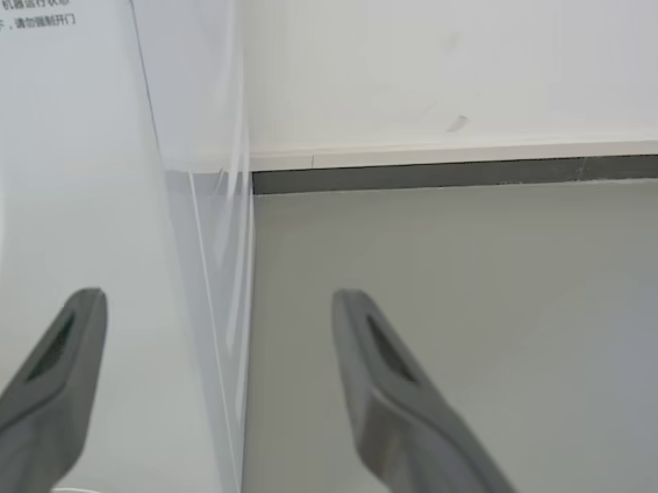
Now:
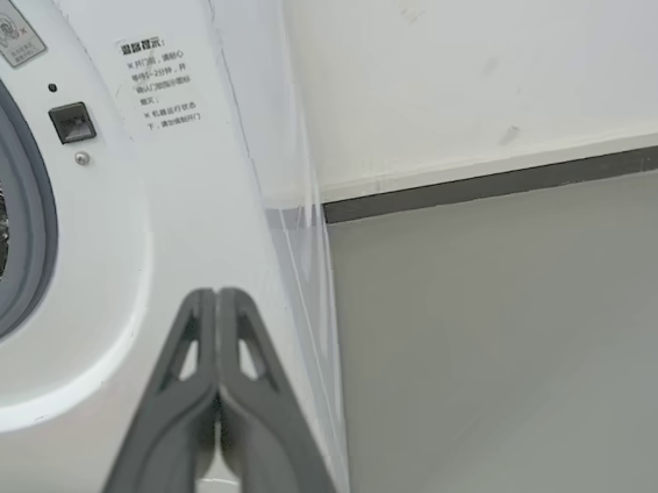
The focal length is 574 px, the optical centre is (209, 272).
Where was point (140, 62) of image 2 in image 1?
out of view
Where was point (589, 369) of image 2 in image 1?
[508, 384]
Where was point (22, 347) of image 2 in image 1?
out of view
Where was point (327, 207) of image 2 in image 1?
[256, 176]
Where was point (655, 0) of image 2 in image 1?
[626, 0]
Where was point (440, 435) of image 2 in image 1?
[346, 442]
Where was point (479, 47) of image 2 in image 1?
[440, 21]
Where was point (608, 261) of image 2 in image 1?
[538, 270]
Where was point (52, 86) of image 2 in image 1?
out of view
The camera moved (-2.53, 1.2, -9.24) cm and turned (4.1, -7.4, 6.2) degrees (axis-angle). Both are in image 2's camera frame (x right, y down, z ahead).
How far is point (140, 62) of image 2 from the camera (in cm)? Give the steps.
In image 1: out of view, so can't triangulate
Depth by eye: about 29.3 cm
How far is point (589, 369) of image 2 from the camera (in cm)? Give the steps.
In image 1: (508, 384)
Lens distortion: too large to triangulate
Depth by eye: about 65.7 cm
